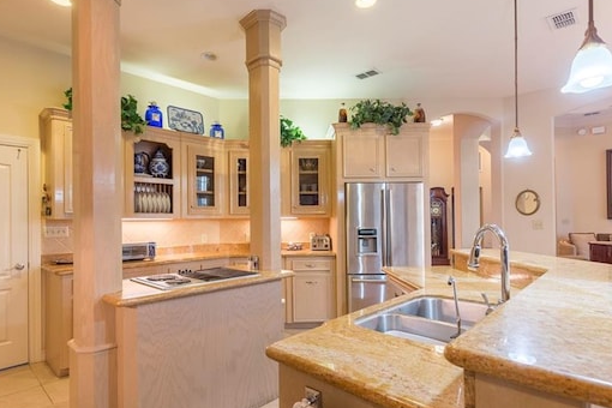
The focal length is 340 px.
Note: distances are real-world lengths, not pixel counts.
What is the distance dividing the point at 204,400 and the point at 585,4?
13.6ft

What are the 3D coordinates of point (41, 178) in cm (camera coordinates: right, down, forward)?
(-262, -25, 326)

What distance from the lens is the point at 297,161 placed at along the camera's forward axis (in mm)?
4489

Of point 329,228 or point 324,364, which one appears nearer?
point 324,364

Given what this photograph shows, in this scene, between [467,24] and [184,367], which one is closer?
[184,367]

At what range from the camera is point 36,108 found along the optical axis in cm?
329

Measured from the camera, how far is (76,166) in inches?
71.5

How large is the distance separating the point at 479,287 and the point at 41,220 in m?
3.88

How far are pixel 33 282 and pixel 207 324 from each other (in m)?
2.30

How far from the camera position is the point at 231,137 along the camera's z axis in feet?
15.9

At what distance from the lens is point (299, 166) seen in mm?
4503

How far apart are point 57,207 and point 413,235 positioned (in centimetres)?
380

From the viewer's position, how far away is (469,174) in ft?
19.0

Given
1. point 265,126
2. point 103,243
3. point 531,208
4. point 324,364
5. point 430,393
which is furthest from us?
point 531,208

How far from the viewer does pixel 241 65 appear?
3845mm

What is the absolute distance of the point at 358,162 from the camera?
167 inches

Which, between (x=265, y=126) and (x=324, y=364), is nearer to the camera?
(x=324, y=364)

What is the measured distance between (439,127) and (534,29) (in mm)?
4173

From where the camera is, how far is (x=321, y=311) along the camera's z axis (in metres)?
4.13

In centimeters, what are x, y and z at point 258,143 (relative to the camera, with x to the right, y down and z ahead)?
(-39, -49, 275)

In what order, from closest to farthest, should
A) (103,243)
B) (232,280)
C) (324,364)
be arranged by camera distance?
1. (324,364)
2. (103,243)
3. (232,280)

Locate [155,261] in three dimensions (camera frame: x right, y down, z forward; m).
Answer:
(-1.59, 0.60, 3.46)

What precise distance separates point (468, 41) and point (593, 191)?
5.69m
